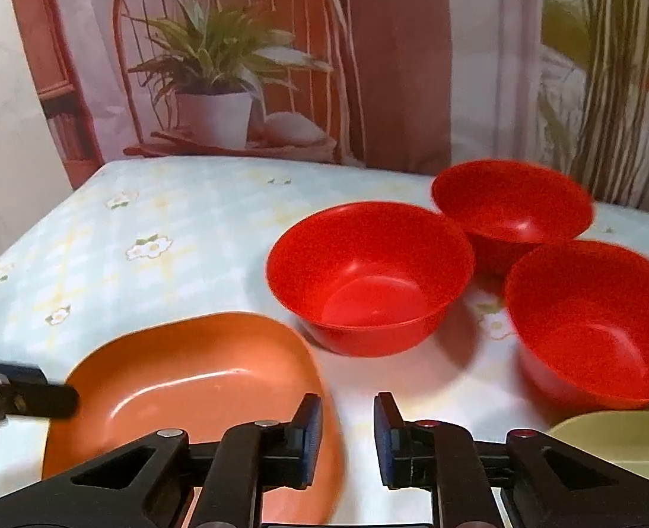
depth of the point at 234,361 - 25 cm.
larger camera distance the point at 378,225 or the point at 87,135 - The point at 87,135.
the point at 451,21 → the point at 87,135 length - 72 cm.
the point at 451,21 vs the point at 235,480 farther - The point at 451,21.
